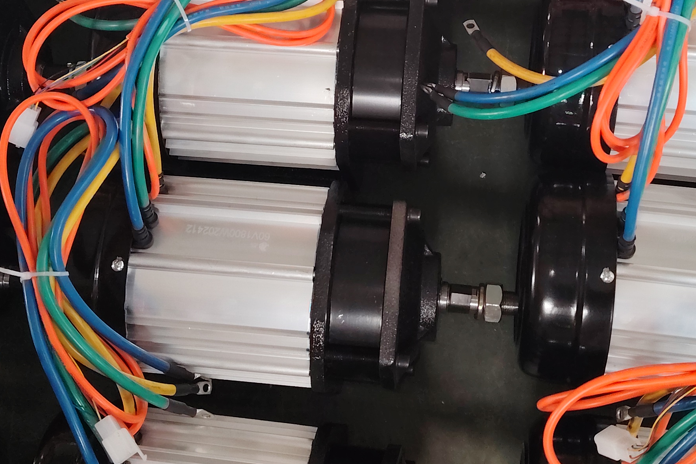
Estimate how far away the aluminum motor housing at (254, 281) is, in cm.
78.3
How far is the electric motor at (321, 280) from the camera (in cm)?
73.2
